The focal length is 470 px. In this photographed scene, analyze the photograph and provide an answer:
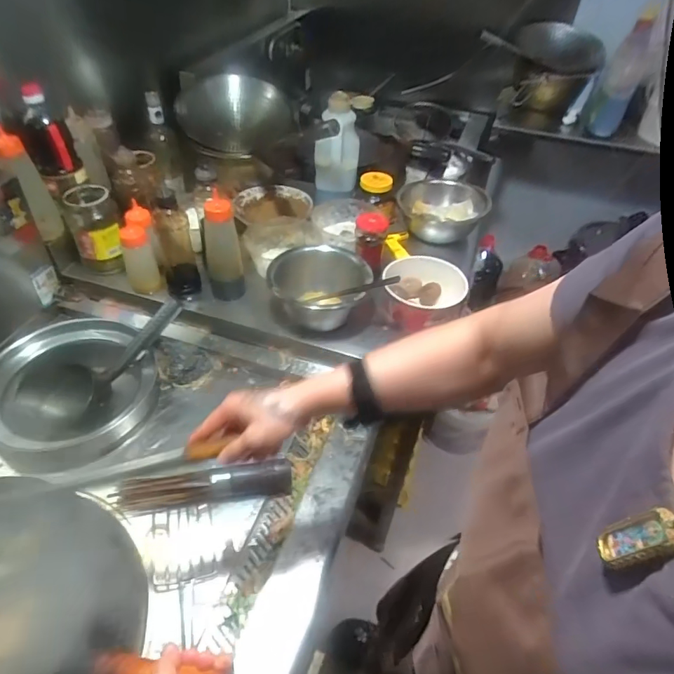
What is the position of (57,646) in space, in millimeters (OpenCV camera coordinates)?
(-355, 393, 561)

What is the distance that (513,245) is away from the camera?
193.3 cm

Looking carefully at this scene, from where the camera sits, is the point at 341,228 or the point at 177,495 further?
the point at 341,228

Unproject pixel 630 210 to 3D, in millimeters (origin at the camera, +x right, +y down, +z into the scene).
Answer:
(1140, -489, 1918)

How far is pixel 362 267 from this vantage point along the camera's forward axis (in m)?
0.914

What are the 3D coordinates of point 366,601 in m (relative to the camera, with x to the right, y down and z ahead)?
(0.083, 0.763, 1.324)

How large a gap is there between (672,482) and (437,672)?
1.292ft

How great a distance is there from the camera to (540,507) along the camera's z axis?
0.282m

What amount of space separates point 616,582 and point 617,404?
0.289ft

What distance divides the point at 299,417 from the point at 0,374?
2.186 feet

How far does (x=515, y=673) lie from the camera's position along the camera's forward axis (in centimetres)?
25.2

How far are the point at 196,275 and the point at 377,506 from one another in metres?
0.820

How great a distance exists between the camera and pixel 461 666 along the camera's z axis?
30.8 centimetres

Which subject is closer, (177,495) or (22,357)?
(177,495)

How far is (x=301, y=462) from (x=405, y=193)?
2.359 feet

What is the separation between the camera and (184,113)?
126.7cm

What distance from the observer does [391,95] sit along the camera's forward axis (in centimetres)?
201.1

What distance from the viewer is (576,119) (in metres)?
1.551

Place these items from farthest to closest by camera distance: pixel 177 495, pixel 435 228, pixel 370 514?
pixel 370 514, pixel 435 228, pixel 177 495

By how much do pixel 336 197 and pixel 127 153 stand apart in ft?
1.543

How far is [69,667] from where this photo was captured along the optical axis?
0.552 meters

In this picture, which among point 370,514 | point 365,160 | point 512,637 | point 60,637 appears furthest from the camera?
point 365,160

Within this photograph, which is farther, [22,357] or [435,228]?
[435,228]
